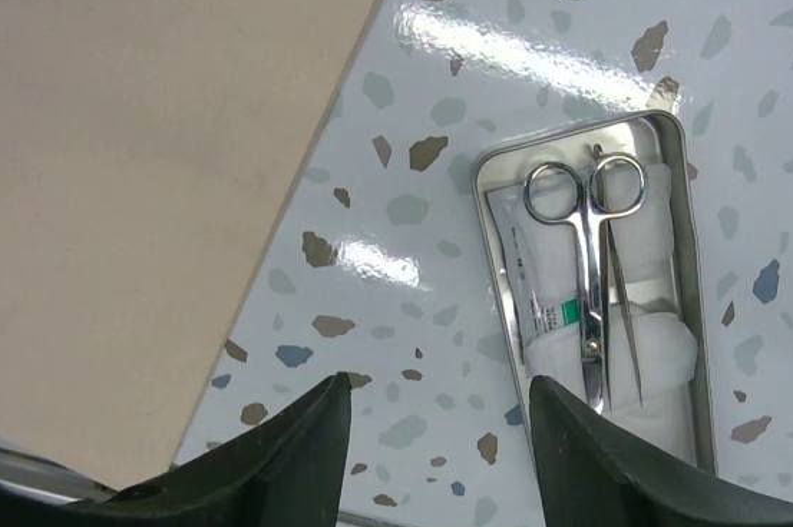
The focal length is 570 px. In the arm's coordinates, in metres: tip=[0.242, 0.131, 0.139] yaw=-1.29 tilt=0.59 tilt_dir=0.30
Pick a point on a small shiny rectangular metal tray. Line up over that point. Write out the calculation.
Small shiny rectangular metal tray: at (651, 136)
Where the gripper would land: (445, 280)
Error right in the picture ≈ 0.091 m
Error up in the picture ≈ 0.067 m
Picture right, in the arm's axes = (cos(yaw), sin(yaw)) = (cos(-1.29), sin(-1.29)) = (0.277, -0.961)
Picture up, in the arm's axes = (-sin(yaw), cos(yaw)) = (0.961, 0.277)
Move = error right * picture right + error up * picture up = 0.091 * (0.277, -0.961) + 0.067 * (0.961, 0.277) = (0.090, -0.069) m
Target = tip + move = (0.242, 0.131) + (0.090, -0.069) = (0.332, 0.062) m
Distance to move = sqrt(0.090^2 + (-0.069)^2) = 0.113 m
Lined up to begin with (within 0.02 m)? 0.113 >= 0.02, so no
